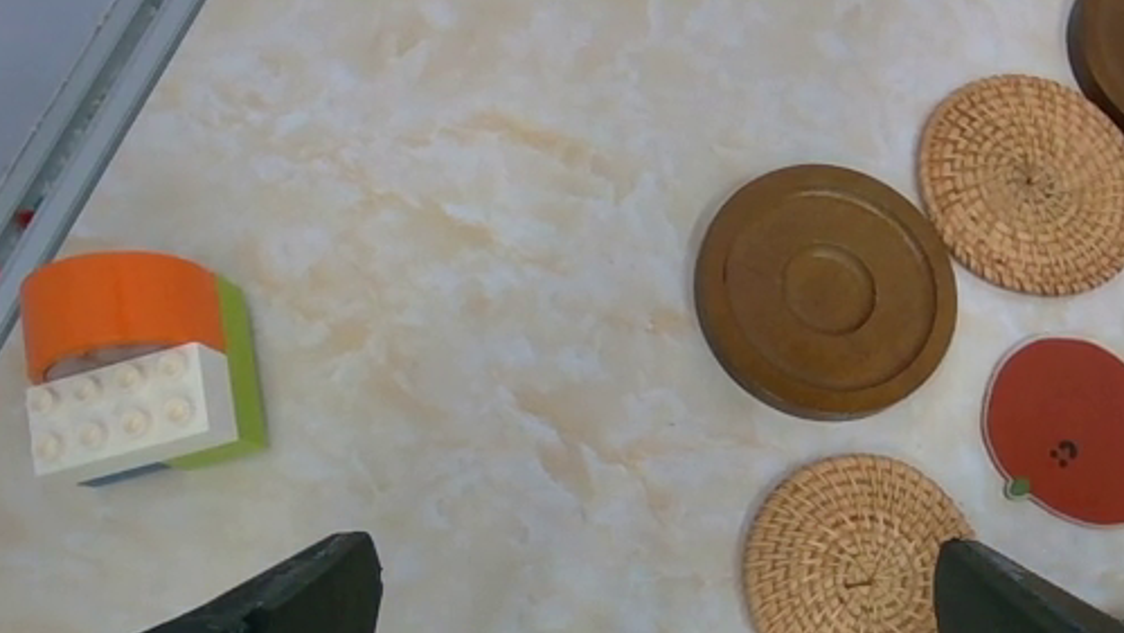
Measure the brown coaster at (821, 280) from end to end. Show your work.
Actual span ~ 10.9 cm
Edge pixels: (766, 175), (882, 408)
Span in the image = sqrt((882 - 766)**2 + (408 - 175)**2) = 260 px
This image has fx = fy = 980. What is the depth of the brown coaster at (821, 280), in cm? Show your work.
Depth = focal length * actual span / span in the image = 980 * 10.9 / 260 = 41.1 cm
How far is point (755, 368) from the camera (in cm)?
38.9
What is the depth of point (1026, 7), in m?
0.459
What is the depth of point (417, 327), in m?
0.381
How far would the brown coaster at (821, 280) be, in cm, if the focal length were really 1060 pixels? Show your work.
Depth = focal length * actual span / span in the image = 1060 * 10.9 / 260 = 44.4 cm
